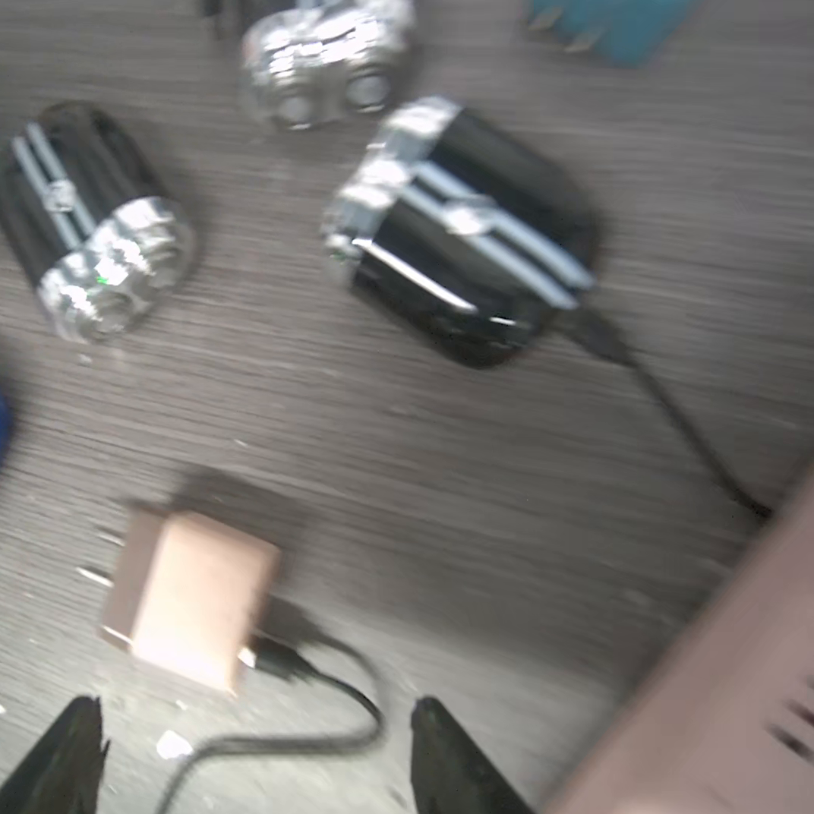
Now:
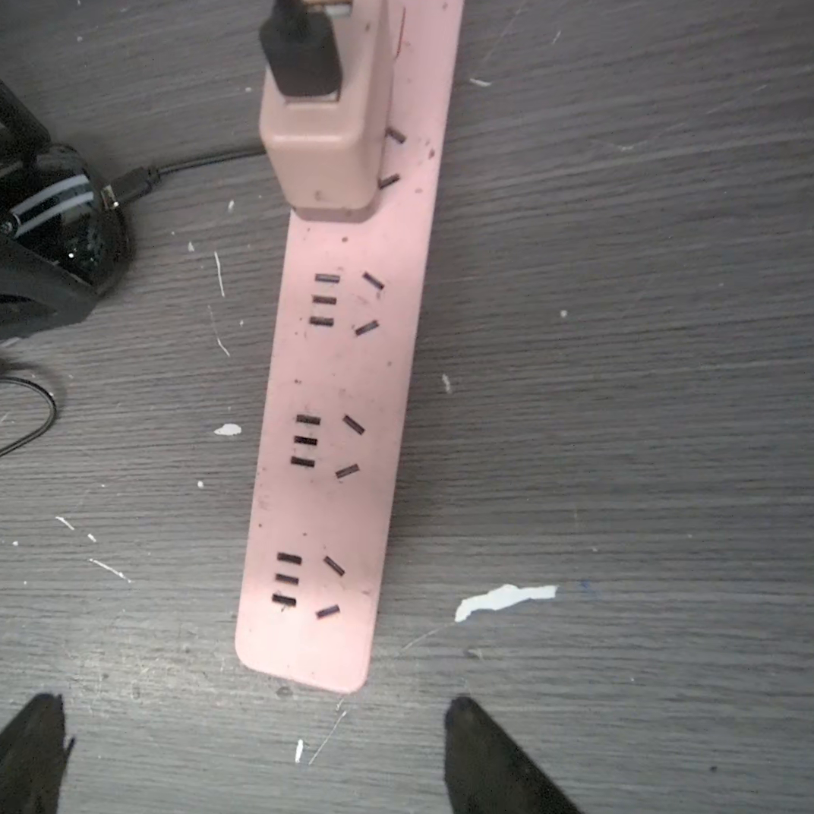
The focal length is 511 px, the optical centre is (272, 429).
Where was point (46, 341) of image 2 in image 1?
[375, 626]
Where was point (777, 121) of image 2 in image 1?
out of view
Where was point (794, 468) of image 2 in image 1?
out of view
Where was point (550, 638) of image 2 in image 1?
out of view
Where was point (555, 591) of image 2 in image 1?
out of view
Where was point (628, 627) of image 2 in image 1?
out of view
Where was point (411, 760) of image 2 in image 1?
out of view
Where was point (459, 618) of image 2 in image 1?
out of view
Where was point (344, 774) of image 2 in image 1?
out of view
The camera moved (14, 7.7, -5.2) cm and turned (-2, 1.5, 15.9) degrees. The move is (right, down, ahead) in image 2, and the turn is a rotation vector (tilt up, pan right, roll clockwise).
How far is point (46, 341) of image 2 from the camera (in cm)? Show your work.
Same point in image 1: (375, 626)
Lens distortion: small, but non-square pixels can throw off triangulation
Depth by eye ~ 21.8 cm
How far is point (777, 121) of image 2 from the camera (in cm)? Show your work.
Same point in image 1: out of view, so can't triangulate
Depth by eye ~ 15.7 cm
